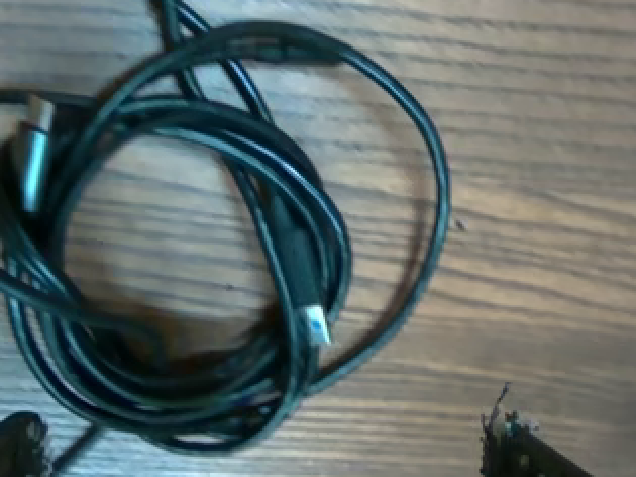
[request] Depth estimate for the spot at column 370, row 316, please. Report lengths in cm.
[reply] Roughly 24 cm from the viewpoint.
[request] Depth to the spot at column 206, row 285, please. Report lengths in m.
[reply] Looks like 0.22 m.
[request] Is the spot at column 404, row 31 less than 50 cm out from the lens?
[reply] yes
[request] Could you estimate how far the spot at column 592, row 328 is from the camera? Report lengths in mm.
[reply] 269 mm, roughly.
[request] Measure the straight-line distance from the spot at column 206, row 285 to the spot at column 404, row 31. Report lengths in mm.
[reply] 107 mm
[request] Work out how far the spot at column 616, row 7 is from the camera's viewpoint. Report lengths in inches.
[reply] Estimated at 10 in.
